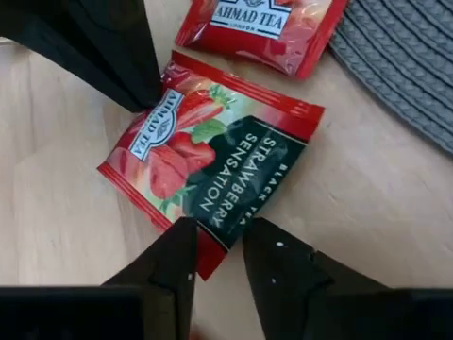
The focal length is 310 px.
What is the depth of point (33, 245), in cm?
14.6
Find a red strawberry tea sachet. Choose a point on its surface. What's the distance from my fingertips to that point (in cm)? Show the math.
Where the fingertips would meet: pixel (220, 223), depth: about 10.9 cm
Red strawberry tea sachet: pixel (199, 163), depth: about 10.7 cm
Ahead = object depth - fingertip depth = 10.7 - 10.9 = -0.2 cm
Right of the fingertips: about -0.7 cm
Down from the fingertips: about -2.1 cm
Straight-line distance = sqrt(ahead^2 + right^2 + down^2) = sqrt((-0.2)^2 + (-0.7)^2 + (-2.1)^2) = 2.2 cm
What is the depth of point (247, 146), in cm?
10.2
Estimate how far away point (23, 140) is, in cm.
16.4
